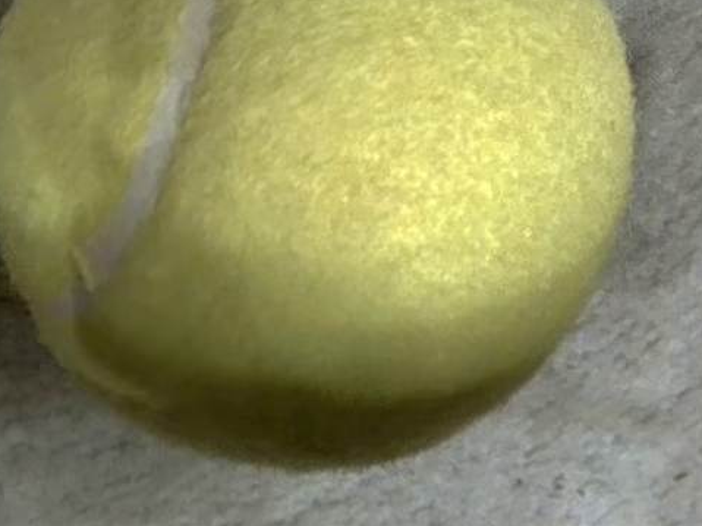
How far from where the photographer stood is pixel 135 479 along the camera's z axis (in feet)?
0.635

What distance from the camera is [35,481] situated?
0.609 ft

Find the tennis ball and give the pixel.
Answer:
(304, 129)

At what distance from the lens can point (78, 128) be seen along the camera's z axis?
9.1cm

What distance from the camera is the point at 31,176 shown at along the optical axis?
94 mm

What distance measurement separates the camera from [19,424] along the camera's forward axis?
0.582 feet

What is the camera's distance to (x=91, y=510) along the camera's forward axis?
19.4 cm
